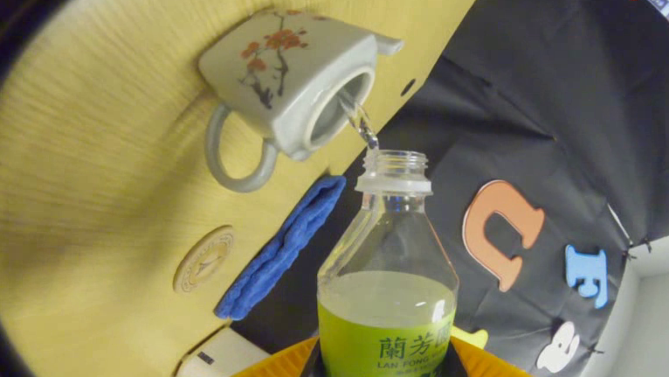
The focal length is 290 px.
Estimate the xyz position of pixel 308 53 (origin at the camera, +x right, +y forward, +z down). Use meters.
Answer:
(-0.013, 0.106, -0.064)

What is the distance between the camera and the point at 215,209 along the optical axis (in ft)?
0.859

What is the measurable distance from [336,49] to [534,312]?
1076 mm

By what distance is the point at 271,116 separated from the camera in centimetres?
10.3

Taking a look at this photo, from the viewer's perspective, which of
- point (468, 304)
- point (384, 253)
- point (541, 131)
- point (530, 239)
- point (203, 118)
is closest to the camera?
point (384, 253)

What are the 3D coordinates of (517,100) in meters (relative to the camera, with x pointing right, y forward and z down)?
(0.681, 0.876, -0.417)

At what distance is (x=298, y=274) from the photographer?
2.187 feet

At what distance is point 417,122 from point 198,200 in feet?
2.473

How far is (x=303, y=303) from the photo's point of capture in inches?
25.31

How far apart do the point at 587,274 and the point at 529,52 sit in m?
1.060

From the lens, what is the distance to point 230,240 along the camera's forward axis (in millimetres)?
327

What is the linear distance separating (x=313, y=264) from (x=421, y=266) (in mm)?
612

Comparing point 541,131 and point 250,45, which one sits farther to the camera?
point 541,131

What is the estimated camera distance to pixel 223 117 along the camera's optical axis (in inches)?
5.45

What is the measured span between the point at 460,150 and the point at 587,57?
1.893 feet

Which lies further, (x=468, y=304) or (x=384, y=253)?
(x=468, y=304)

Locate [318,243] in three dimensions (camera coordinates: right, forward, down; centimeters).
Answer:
(-4.3, 69.7, 15.6)

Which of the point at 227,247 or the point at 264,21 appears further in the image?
the point at 227,247

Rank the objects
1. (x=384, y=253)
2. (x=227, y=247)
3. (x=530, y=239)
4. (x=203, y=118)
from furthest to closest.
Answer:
(x=530, y=239)
(x=227, y=247)
(x=203, y=118)
(x=384, y=253)

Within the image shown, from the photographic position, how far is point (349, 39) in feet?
0.356

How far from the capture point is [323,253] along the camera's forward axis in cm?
69.1

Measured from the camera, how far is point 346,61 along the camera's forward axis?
0.109 meters

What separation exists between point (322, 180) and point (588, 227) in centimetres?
118.7
